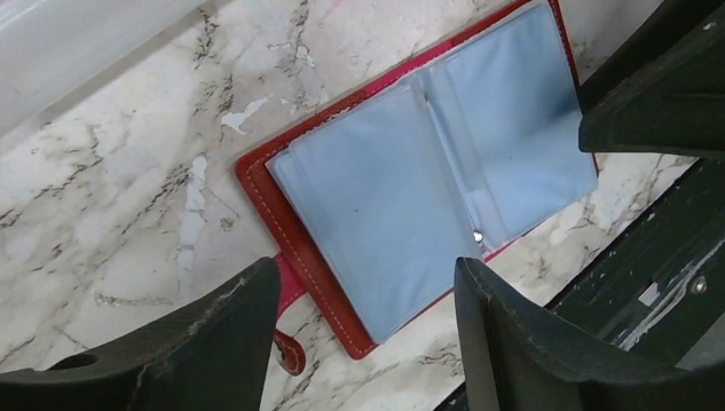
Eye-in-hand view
<question>Which is farther from the spot the photo was taken from, the spot at [320, 172] or the spot at [175, 324]?</question>
<answer>spot at [320, 172]</answer>
<question>Camera distance of the spot at [463, 246], in metres? Roughly is fine. Digits only.</question>
<answer>0.22</answer>
<question>How far from the camera would you say the spot at [28, 355] is, in metres? Roughly is fine. Digits only.</question>
<answer>0.17</answer>
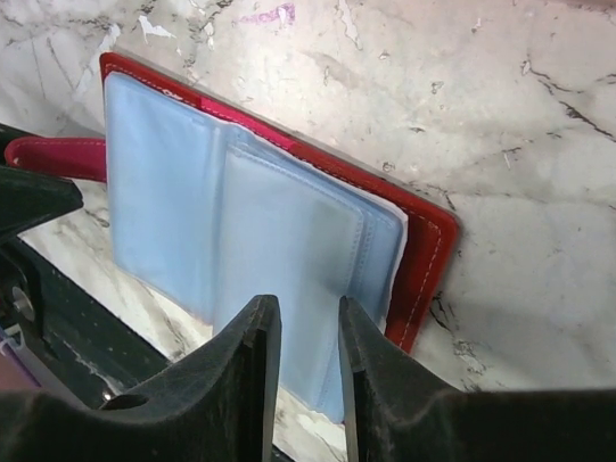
<question>Which is farther from the spot the photo was taken from, the spot at [536, 32] or the spot at [249, 253]?</question>
<answer>spot at [249, 253]</answer>
<question>Camera distance of the spot at [456, 298], in metres? Roughly is fine. Digits only.</question>
<answer>0.14</answer>
<question>How far from the camera would you say the spot at [599, 115] is, in metres? Roughly is fine. Digits only.</question>
<answer>0.10</answer>
